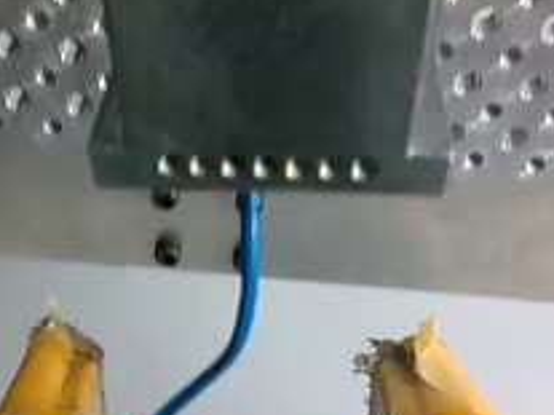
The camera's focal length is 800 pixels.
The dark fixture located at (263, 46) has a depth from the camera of 90 millimeters.
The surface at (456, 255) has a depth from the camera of 305 millimeters.
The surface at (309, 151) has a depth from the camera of 100 millimeters.
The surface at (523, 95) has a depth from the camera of 255 millimeters.
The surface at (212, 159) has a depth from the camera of 101 millimeters.
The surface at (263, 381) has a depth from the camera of 380 millimeters.
